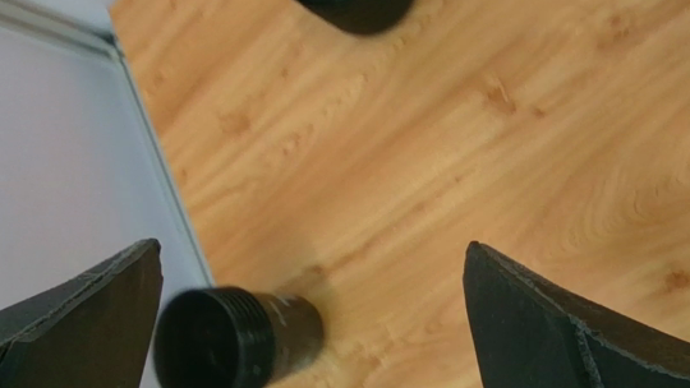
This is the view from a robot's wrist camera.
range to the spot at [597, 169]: 384 mm
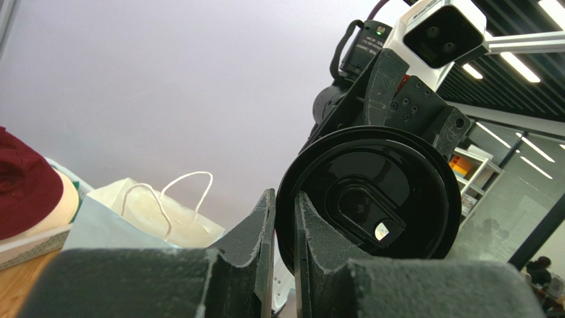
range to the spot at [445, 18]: 196 mm
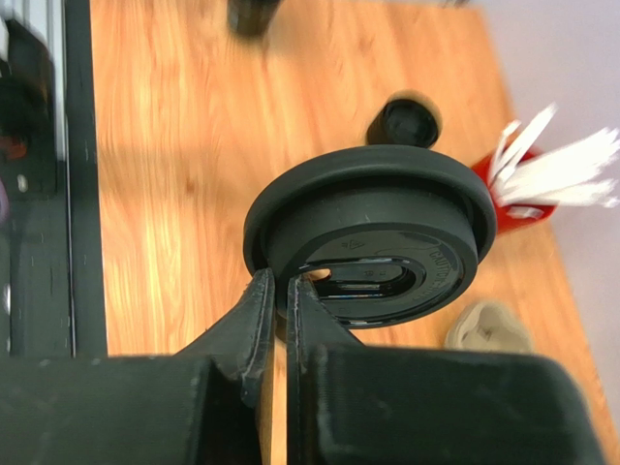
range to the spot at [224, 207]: 562 mm
